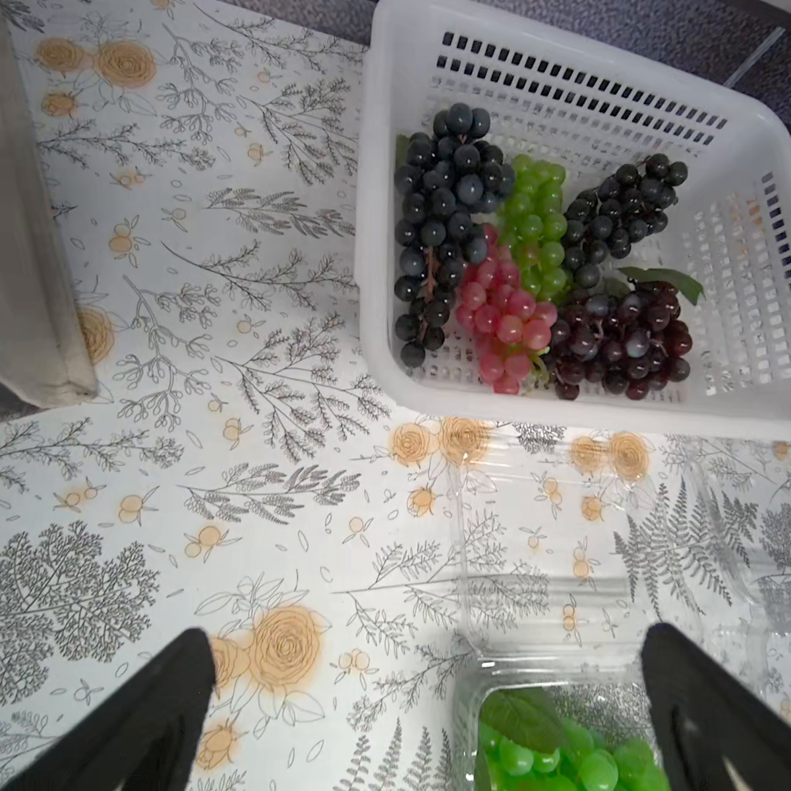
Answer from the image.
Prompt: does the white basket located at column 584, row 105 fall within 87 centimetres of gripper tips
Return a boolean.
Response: True

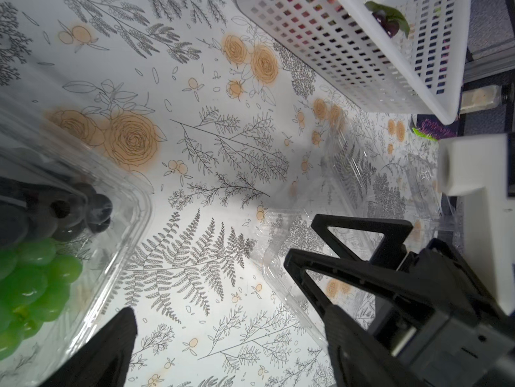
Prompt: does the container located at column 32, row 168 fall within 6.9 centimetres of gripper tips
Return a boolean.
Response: False

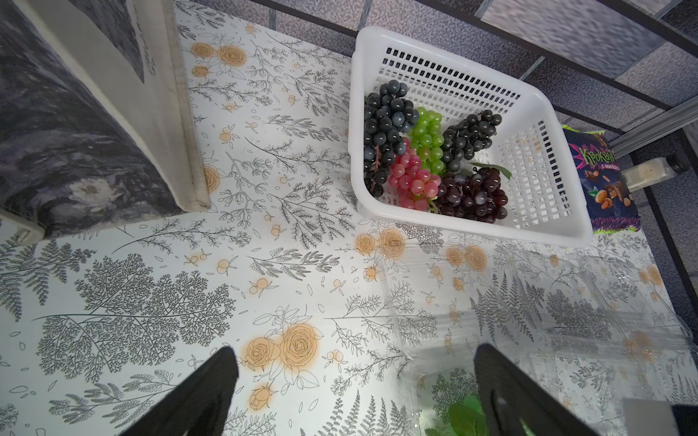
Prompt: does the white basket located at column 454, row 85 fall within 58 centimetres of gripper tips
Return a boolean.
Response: True

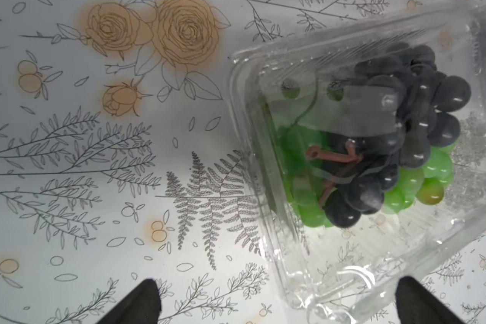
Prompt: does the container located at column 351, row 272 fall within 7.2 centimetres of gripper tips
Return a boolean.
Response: False

